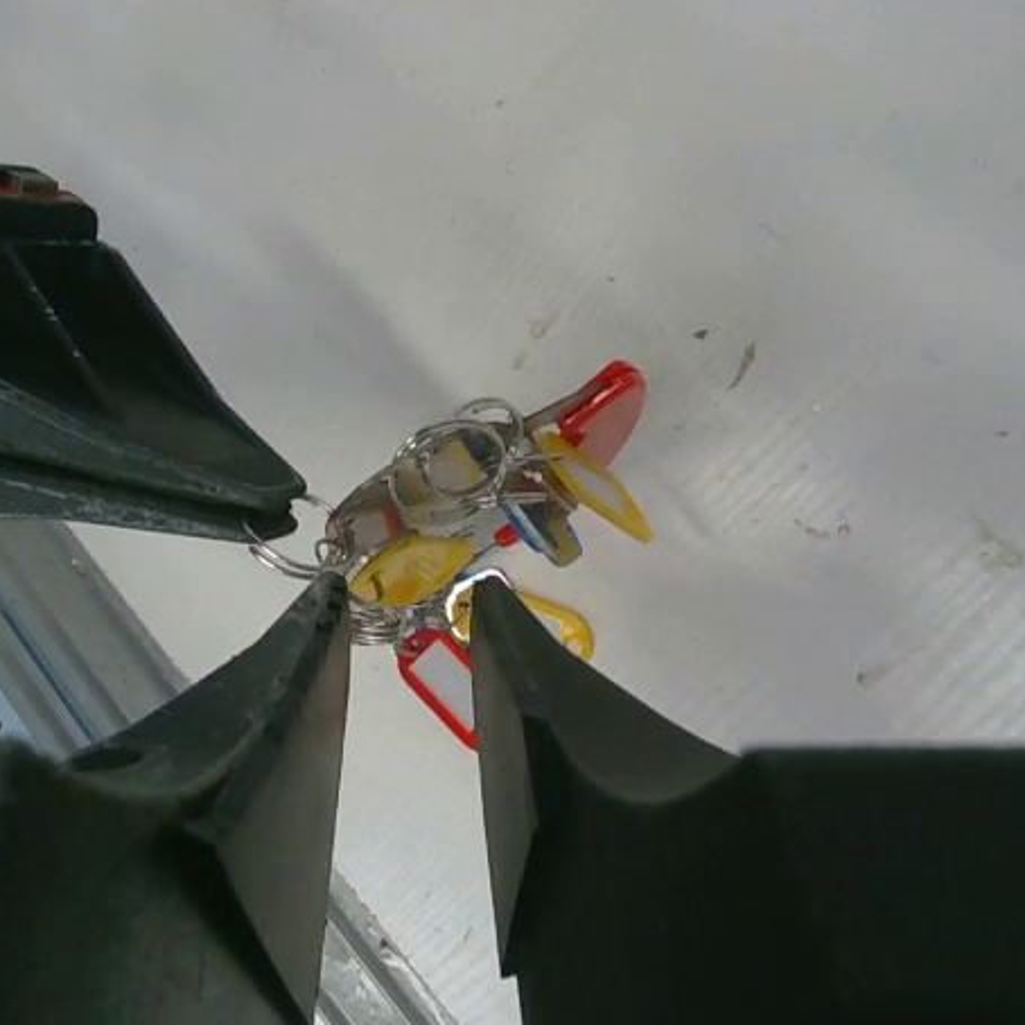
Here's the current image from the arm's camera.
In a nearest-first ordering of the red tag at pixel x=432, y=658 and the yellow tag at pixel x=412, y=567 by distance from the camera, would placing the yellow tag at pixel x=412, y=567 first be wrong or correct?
correct
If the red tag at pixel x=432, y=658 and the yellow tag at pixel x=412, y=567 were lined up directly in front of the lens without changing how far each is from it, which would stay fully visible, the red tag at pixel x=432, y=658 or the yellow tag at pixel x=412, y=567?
the yellow tag
